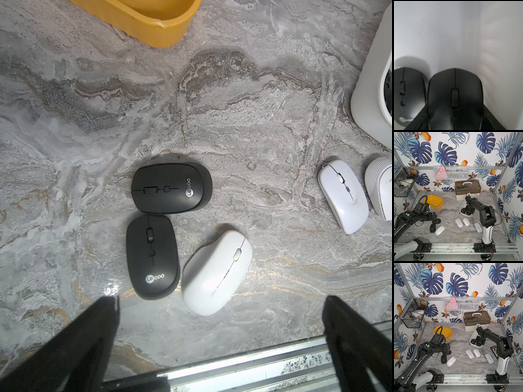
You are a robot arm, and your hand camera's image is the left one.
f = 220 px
the white mouse @ (217, 271) depth (from camera) (millimeters) = 270
real length of the white mouse @ (217, 271) (millimeters) = 108
the white mouse @ (217, 271) width across (millimeters) = 69
